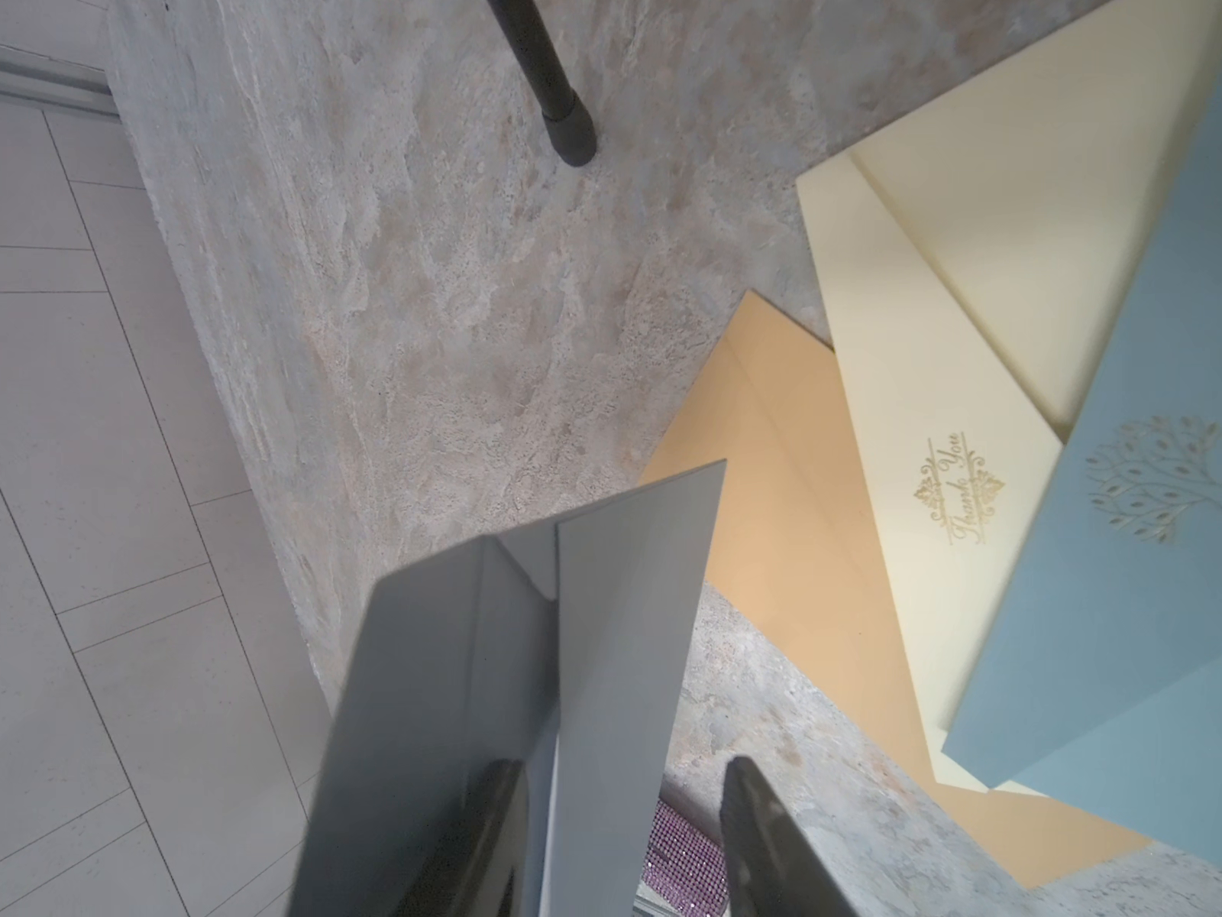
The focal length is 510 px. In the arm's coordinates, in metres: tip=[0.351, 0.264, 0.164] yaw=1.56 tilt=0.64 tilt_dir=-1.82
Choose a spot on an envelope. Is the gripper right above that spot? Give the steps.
Envelope: pixel (797, 568)
Going straight down, the gripper lands at: (834, 521)
Gap right in the image: about -0.013 m
Gap up in the image: about -0.024 m
Image right, in the arm's axes = (cos(yaw), sin(yaw)) = (cos(1.56), sin(1.56)) = (0.011, 1.000)
Image up, in the arm's axes = (-sin(yaw), cos(yaw)) = (-1.000, 0.011)
Move = gap right * image right + gap up * image up = -0.013 * (0.011, 1.000) + (-0.024) * (-1.000, 0.011) = (0.024, -0.013) m
Goal = tip + move = (0.351, 0.264) + (0.024, -0.013) = (0.375, 0.251) m
Distance to move = sqrt(0.024^2 + (-0.013)^2) = 0.027 m
Lined up (within 0.02 m)? 0.027 >= 0.02, so no
